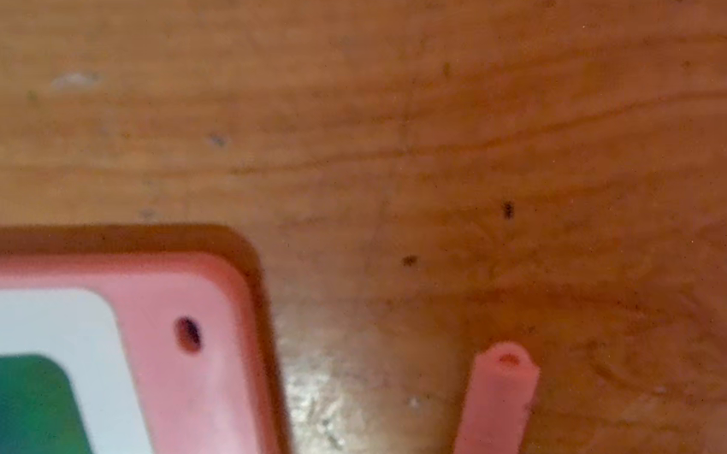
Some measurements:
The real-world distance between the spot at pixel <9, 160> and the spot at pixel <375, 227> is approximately 45 mm.
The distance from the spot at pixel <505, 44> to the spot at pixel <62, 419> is 78 mm.
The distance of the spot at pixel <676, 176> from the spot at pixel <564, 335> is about 25 mm.
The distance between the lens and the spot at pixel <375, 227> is 76 mm.
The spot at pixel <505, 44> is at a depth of 66 mm.
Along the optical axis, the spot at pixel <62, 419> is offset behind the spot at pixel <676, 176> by 28 mm.
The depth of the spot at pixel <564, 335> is 74 mm.
